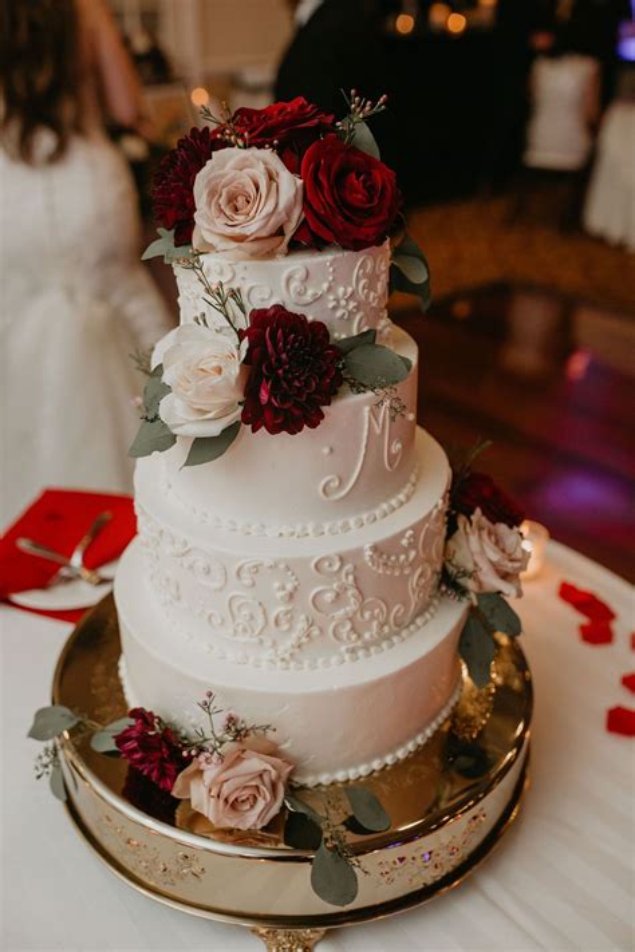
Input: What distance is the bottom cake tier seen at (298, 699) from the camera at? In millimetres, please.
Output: 1103 millimetres
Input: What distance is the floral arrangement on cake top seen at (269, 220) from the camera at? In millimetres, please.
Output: 1005 millimetres
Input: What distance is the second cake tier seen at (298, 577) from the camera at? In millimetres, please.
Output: 1082 millimetres
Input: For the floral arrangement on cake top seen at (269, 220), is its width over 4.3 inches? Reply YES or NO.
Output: YES
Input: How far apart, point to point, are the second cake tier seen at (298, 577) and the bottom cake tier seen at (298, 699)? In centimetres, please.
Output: 10.5 centimetres
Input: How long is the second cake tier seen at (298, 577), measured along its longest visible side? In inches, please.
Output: 9.6 inches
